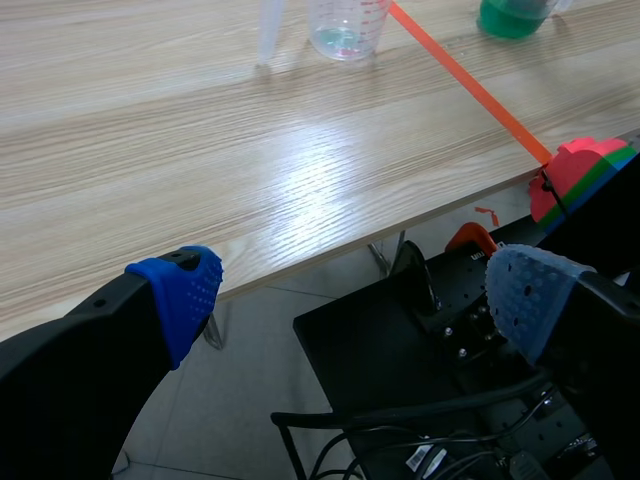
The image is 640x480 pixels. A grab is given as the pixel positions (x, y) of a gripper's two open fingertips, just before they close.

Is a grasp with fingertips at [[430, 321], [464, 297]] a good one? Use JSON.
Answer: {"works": false, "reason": "misses"}

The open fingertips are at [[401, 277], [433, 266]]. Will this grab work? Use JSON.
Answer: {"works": true}

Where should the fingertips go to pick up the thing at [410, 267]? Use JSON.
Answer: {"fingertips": [[409, 280], [429, 269]]}

